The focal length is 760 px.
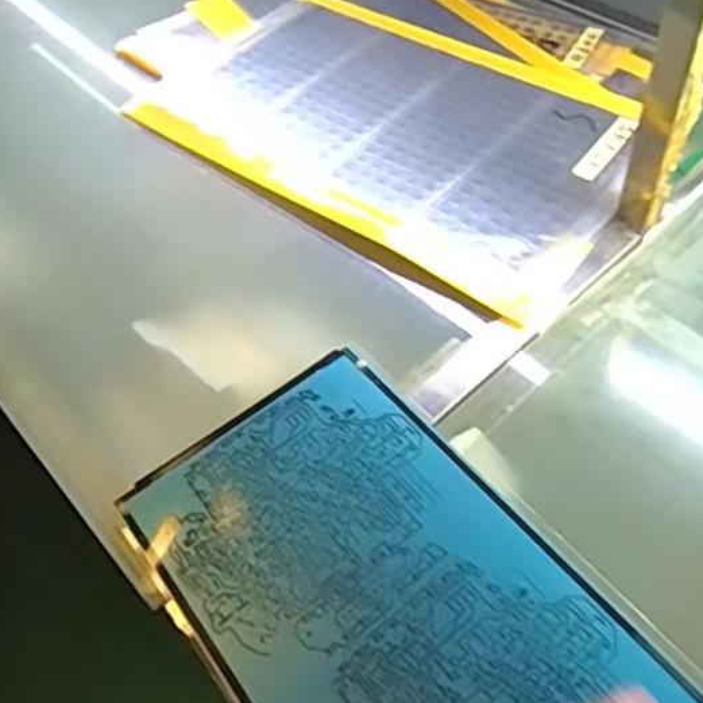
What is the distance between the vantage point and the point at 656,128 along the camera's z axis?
1.908 ft

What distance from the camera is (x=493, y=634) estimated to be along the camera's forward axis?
47.4cm

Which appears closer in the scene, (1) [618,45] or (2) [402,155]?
(2) [402,155]

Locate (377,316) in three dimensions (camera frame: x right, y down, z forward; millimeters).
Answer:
(21, -29, 622)

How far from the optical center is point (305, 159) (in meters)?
0.742

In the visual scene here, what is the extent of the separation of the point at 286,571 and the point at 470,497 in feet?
0.431

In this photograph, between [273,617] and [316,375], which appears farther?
[316,375]

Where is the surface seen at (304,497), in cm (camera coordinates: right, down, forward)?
(-3.2, 10.0, 53.6)

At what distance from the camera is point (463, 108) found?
2.534 feet

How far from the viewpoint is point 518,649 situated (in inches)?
18.45

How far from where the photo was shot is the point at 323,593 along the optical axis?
496mm

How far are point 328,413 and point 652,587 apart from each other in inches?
9.67

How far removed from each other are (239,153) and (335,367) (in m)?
0.290

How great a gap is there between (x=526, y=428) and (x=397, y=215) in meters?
0.232

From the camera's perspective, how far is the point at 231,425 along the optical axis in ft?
1.879

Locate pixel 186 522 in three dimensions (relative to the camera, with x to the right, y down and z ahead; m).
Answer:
(-0.110, 0.114, 0.525)

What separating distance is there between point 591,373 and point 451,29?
51.6 centimetres

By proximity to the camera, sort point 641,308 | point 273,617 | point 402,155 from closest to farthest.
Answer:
point 273,617 < point 641,308 < point 402,155

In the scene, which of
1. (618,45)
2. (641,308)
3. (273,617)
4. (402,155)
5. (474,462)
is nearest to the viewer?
(273,617)

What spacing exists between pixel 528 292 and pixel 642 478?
0.171 meters

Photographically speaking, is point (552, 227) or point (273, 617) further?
point (552, 227)

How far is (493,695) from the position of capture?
0.456m

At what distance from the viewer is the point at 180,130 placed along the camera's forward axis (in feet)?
2.615
